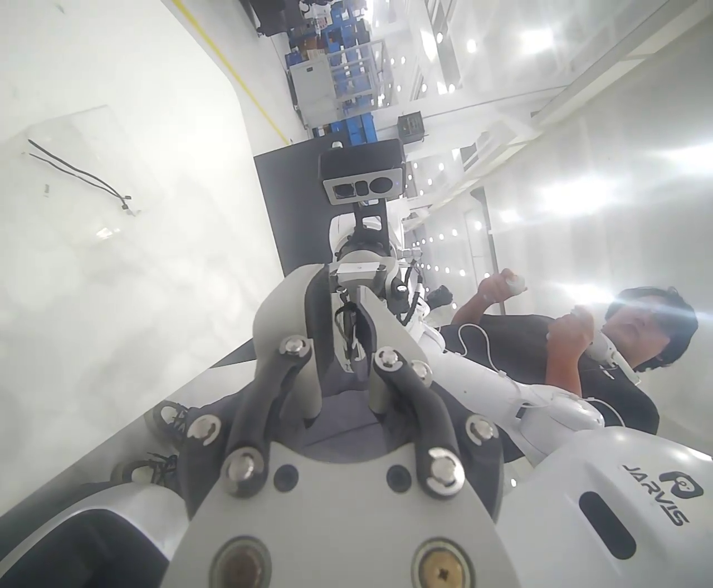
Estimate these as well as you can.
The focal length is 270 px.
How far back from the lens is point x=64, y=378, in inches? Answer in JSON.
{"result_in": 7.4}
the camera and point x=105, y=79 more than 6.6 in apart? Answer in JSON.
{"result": true}
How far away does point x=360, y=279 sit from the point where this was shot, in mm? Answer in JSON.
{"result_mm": 234}
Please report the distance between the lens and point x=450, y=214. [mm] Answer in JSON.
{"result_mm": 6656}
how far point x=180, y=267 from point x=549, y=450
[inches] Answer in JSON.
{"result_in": 24.5}
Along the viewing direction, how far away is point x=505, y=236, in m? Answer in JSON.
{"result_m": 5.452}
